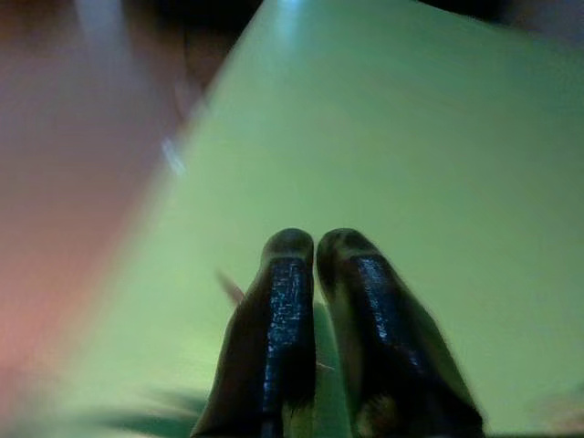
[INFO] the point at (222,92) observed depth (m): 0.24
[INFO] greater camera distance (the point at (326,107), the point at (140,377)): point at (326,107)
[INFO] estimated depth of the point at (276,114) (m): 0.24
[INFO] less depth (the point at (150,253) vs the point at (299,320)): point at (299,320)
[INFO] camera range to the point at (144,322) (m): 0.14
